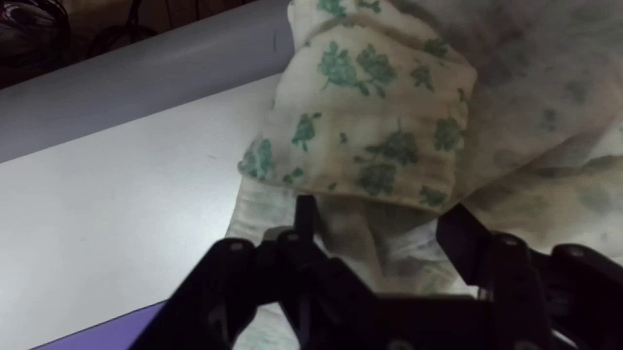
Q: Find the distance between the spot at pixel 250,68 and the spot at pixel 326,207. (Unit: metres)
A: Roughly 0.074 m
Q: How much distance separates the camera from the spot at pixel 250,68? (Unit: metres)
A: Roughly 0.166 m
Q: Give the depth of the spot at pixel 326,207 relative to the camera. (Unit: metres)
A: Roughly 0.149 m
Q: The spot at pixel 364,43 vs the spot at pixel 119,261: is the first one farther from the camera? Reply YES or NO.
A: NO
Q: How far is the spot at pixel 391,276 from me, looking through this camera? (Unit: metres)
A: Roughly 0.169 m
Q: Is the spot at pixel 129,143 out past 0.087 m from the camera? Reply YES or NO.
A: YES
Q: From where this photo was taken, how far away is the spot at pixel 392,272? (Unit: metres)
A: Roughly 0.171 m
